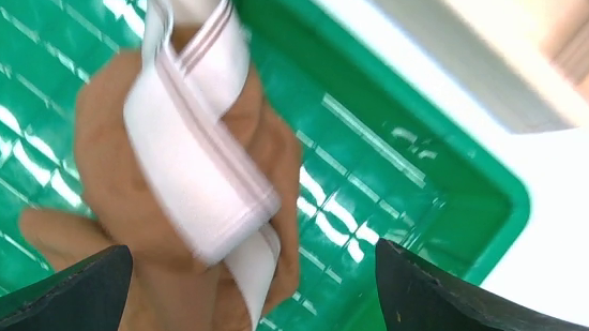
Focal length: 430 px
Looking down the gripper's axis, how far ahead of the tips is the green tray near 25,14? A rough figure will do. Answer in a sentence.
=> That'd be 155 mm.
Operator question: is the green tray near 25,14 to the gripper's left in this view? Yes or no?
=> yes
